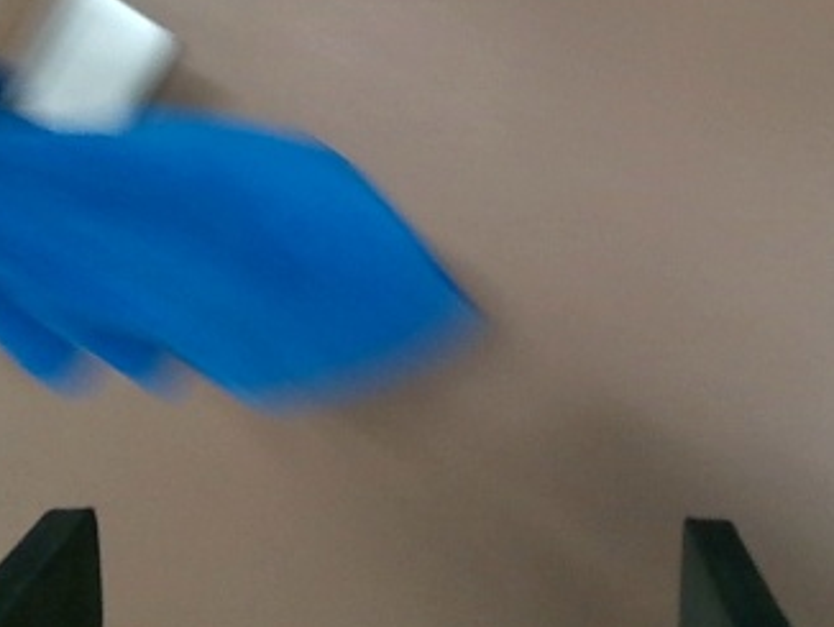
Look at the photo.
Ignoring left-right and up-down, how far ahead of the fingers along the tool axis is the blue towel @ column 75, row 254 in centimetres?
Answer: 13
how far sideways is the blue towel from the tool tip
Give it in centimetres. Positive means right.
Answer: -10
